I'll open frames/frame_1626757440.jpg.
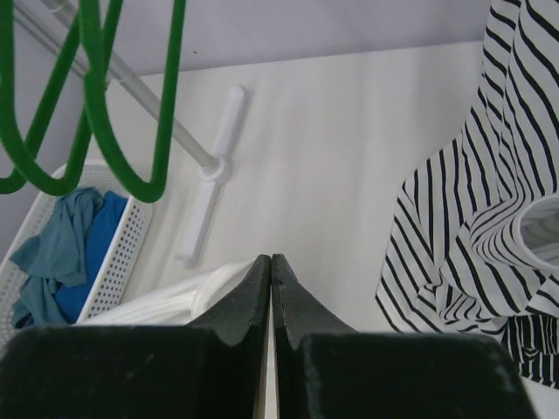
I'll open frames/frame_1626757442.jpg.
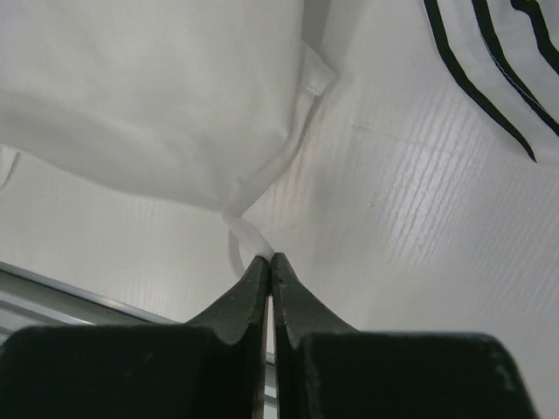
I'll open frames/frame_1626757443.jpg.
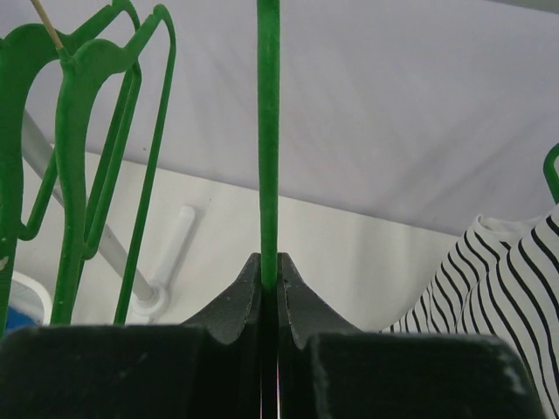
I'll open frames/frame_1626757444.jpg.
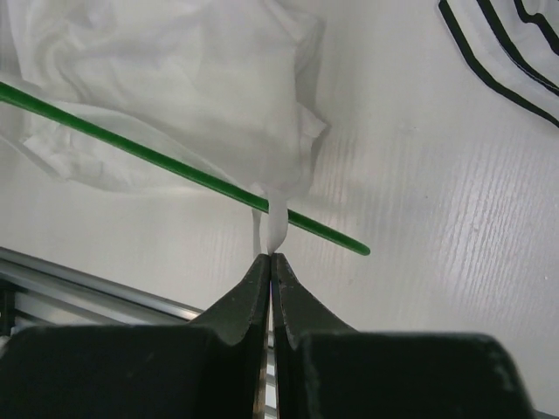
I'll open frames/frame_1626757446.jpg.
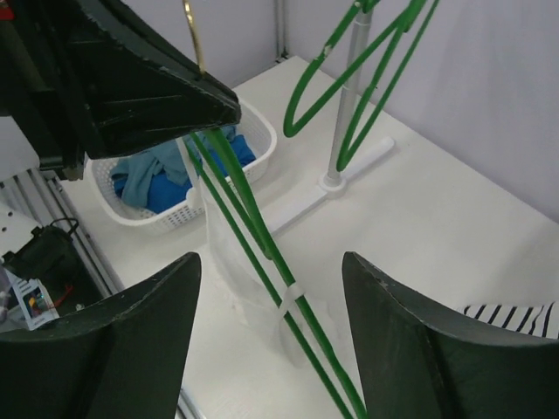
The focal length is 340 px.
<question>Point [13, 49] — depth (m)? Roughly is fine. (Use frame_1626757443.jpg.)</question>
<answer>around 0.18 m</answer>
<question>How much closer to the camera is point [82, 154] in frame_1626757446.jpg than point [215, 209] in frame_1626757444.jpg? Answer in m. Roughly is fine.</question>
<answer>0.12 m</answer>
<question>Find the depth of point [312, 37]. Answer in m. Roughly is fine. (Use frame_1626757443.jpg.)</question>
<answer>around 0.43 m</answer>
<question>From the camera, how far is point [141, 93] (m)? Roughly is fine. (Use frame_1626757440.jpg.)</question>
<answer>around 0.44 m</answer>
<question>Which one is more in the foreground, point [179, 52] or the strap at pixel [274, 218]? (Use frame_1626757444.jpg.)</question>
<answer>the strap at pixel [274, 218]</answer>
